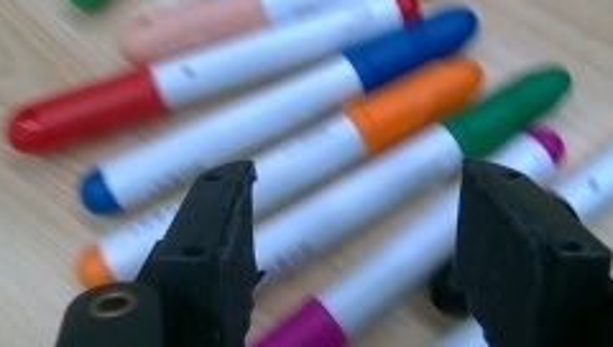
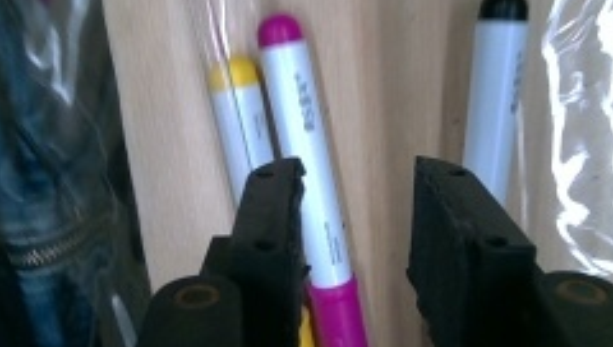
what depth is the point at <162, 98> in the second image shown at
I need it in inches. 7.4
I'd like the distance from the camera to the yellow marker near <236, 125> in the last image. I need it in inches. 7.0
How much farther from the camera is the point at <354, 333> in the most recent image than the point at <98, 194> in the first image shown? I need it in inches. 1.1
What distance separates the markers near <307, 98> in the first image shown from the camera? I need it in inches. 6.9
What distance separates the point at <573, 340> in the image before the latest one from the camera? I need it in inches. 2.8
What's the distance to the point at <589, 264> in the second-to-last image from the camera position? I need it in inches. 2.7
